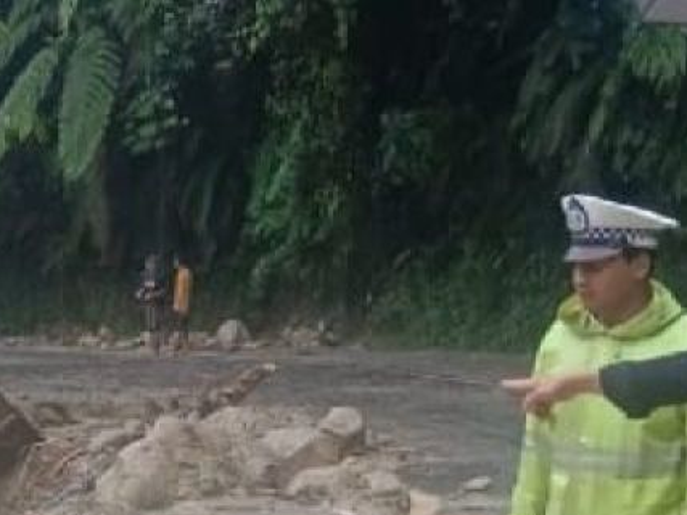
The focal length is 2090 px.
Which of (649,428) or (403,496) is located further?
(403,496)

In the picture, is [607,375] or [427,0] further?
[427,0]

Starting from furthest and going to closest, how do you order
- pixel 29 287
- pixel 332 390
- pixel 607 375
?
pixel 29 287 → pixel 332 390 → pixel 607 375

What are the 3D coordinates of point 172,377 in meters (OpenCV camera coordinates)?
(-1.69, 1.19, 20.62)

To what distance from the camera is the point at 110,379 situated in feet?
68.1

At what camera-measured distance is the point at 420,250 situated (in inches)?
946

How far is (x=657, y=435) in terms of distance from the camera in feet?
16.2

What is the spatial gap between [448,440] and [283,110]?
10.7 m

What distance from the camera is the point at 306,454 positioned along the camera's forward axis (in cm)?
1189

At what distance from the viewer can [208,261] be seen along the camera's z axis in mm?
27723

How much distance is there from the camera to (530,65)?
2223cm

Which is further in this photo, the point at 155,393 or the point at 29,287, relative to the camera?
the point at 29,287

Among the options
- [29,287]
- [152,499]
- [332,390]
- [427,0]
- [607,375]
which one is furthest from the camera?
[29,287]

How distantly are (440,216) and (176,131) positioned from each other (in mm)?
4563

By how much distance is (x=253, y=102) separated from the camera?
89.1ft

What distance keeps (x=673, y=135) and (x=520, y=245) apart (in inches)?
123

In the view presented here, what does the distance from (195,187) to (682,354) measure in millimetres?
23154

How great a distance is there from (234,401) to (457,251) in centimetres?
949

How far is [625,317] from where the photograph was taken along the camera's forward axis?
500 cm

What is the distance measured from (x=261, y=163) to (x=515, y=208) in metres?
3.99

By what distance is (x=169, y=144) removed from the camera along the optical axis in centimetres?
2744

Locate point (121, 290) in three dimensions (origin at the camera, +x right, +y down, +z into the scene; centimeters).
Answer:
(-313, 46, 2935)

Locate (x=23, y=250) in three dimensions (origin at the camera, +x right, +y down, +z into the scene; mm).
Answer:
(-4802, -112, 31246)
